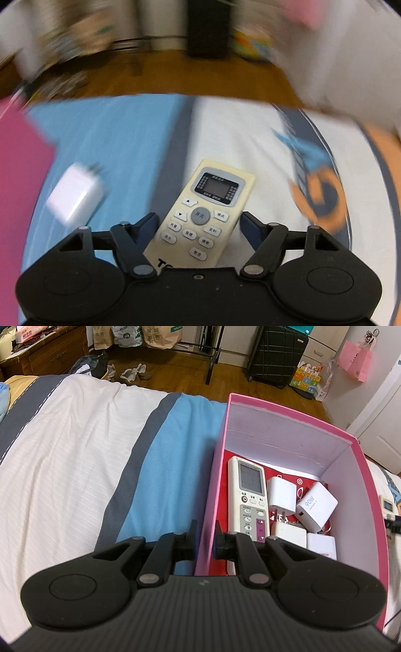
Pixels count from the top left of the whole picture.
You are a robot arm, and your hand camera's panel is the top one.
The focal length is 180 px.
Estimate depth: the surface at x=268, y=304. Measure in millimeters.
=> It's roughly 41 mm from the lens.
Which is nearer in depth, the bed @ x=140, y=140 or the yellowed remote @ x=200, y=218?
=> The yellowed remote is closer.
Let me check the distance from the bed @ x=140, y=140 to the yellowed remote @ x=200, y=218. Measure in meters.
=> Estimated: 0.132 m.
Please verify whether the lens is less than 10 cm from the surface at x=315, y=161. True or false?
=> False.
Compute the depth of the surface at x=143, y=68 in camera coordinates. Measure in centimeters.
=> Estimated at 114.4 cm.
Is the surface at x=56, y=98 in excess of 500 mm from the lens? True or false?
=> True.
